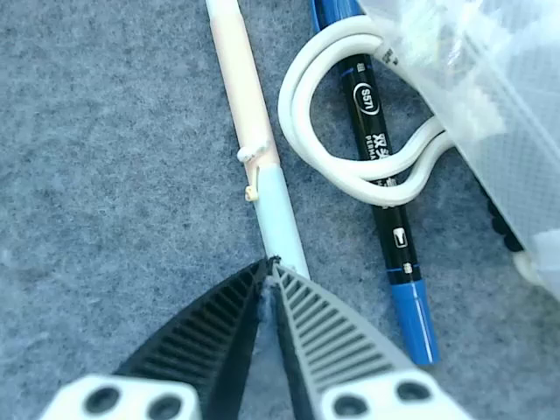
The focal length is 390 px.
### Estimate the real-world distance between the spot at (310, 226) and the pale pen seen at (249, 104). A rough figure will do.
2 inches

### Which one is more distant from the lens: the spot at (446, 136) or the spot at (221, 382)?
the spot at (446, 136)

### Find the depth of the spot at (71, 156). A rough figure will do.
6 inches

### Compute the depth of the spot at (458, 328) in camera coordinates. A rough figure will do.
5 inches

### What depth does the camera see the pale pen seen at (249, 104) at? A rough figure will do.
5 inches

